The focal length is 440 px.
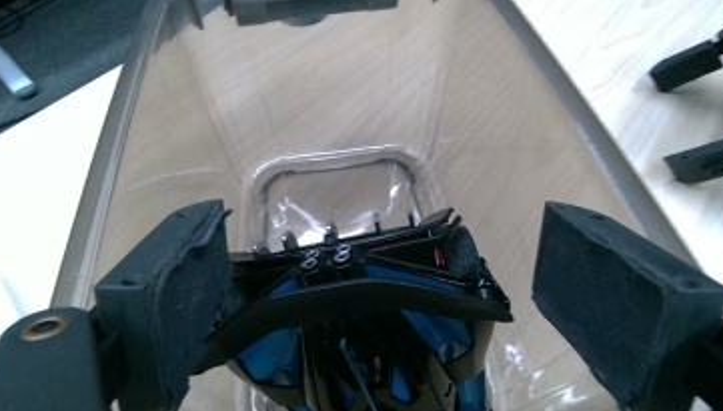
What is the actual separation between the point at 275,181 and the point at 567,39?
0.968 feet

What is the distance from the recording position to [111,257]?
12.9 centimetres

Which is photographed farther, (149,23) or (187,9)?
(187,9)

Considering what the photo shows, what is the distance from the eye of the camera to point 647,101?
1.130 feet

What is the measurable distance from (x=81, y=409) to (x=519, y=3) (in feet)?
1.597

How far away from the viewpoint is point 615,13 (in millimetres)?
420

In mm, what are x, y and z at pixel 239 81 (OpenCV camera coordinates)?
(-78, -79, 274)

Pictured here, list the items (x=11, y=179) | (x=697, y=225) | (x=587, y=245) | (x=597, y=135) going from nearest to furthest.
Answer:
(x=587, y=245) → (x=597, y=135) → (x=697, y=225) → (x=11, y=179)

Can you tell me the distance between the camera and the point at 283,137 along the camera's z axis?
0.331m

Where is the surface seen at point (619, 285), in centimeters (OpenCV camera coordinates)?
(4.4, 1.4, 7.5)

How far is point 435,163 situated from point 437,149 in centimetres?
1.3

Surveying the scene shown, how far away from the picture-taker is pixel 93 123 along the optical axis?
0.350 meters

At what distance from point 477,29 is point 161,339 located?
0.714ft

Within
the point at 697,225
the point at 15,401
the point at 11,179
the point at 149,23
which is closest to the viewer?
the point at 15,401

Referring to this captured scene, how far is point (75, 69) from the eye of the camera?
1500 mm

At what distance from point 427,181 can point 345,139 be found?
7.2cm

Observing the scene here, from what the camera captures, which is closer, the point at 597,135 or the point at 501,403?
the point at 597,135

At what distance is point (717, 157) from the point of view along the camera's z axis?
0.266 metres

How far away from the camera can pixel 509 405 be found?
0.209m

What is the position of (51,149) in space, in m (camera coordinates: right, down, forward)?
(-0.247, -0.045, 0.333)

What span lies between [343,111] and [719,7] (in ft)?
1.218

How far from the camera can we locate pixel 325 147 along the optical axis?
1.058 ft

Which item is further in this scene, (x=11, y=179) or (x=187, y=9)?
(x=11, y=179)
